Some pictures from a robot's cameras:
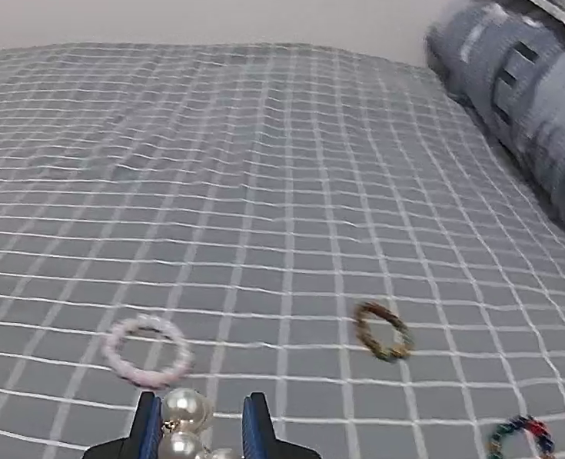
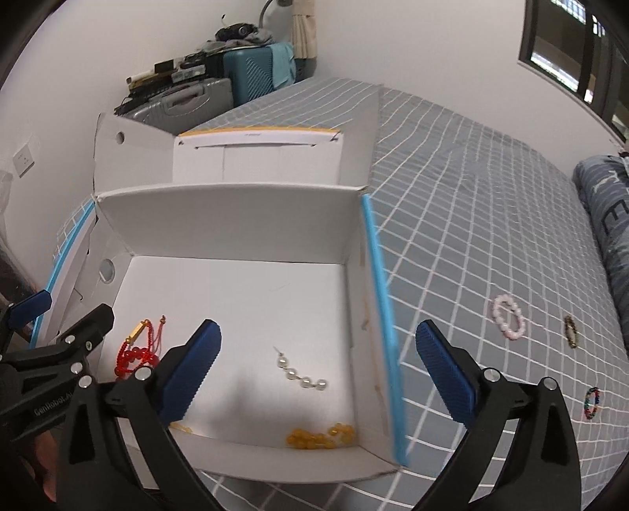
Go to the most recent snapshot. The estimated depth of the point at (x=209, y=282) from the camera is 11.0 in.
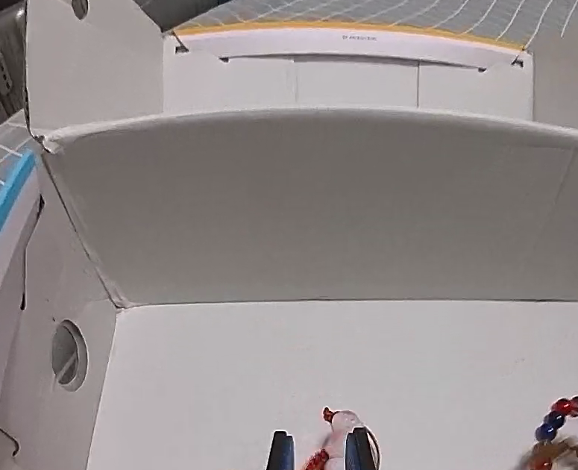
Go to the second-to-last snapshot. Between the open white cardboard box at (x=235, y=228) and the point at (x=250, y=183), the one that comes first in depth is the point at (x=250, y=183).
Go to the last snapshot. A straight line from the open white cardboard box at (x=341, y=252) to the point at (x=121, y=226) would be 4.3 in long.
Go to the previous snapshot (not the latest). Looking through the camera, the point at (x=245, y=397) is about 8.0 in away.
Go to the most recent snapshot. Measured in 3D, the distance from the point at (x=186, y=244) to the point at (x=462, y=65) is 12.3 in.
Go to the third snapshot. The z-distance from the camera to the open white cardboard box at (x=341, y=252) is 9.0 in.
